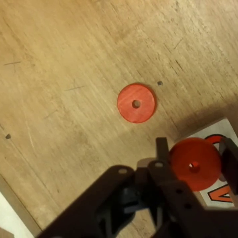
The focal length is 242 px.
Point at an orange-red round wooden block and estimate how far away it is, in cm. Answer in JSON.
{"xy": [197, 153], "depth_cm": 15.8}
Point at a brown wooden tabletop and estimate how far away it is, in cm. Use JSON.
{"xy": [70, 49], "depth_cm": 23.2}
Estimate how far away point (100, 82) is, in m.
0.234
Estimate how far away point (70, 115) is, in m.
0.244
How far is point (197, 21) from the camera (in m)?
0.214
